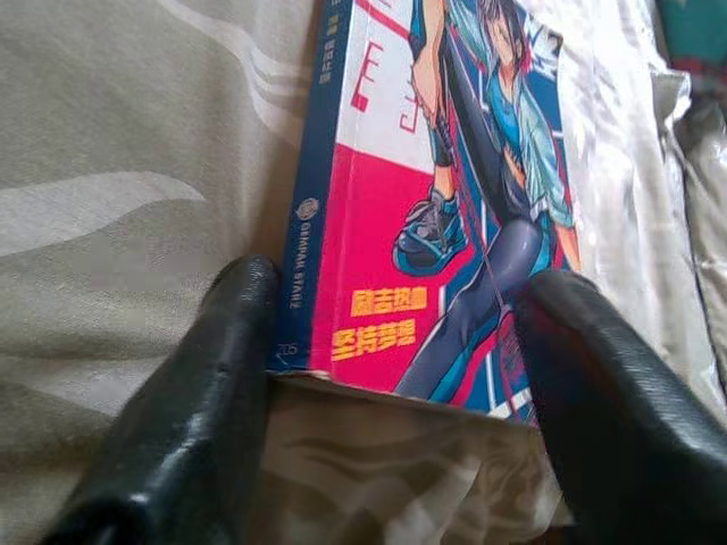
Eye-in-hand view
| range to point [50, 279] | 3in. |
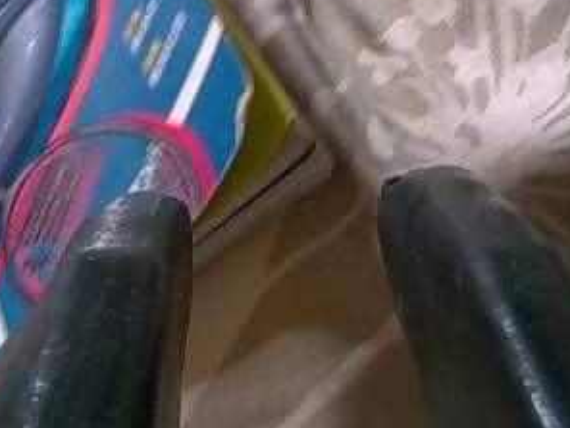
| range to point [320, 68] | 6in. |
